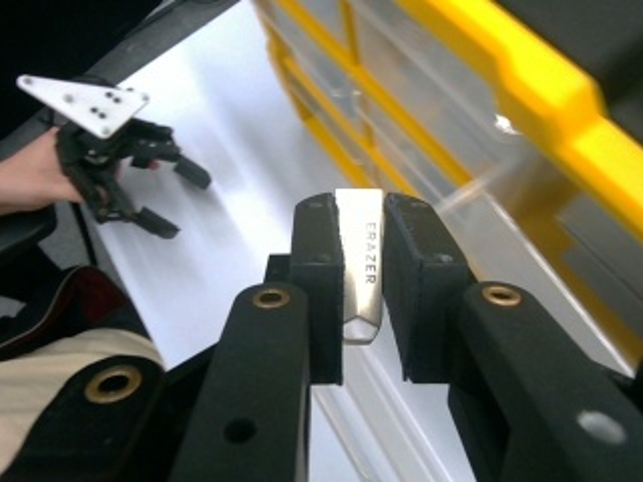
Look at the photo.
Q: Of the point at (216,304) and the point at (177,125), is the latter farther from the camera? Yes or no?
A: Yes
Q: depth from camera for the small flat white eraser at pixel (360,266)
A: 10.0 cm
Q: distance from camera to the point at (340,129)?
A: 37.3 cm
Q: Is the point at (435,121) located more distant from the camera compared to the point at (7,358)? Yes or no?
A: No
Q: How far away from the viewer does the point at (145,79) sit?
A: 57.2 cm
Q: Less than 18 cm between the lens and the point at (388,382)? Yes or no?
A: No
